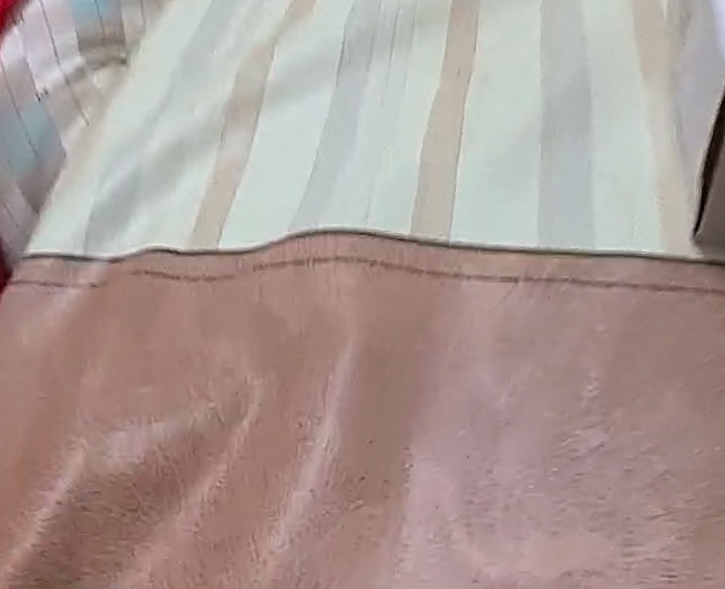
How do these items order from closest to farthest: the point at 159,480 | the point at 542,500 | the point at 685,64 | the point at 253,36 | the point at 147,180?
the point at 542,500
the point at 159,480
the point at 685,64
the point at 147,180
the point at 253,36

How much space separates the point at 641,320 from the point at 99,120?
0.242 metres

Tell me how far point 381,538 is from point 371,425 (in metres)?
0.031

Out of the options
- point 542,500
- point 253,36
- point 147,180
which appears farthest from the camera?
point 253,36

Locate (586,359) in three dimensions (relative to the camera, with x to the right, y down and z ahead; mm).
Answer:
(62, 17, 179)

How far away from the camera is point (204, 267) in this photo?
223 mm

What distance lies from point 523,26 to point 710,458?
188mm

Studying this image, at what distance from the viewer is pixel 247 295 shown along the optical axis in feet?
0.699

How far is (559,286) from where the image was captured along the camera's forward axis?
0.634 feet

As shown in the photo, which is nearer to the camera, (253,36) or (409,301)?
(409,301)

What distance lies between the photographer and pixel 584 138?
0.223m

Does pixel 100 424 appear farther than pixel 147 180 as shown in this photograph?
No

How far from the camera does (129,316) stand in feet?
0.716

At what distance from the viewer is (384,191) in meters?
0.225

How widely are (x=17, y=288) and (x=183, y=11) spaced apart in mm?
172

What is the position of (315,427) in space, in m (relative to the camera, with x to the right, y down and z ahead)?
(-0.013, 0.036, 0.184)

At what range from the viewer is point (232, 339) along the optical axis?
20.5 cm

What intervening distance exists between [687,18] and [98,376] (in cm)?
22.6

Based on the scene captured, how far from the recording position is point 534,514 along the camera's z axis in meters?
0.159

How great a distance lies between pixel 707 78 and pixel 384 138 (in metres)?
0.114

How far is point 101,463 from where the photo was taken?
189mm

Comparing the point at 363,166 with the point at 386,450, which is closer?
the point at 386,450

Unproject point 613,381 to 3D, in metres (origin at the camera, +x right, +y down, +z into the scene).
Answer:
(0.068, 0.022, 0.174)
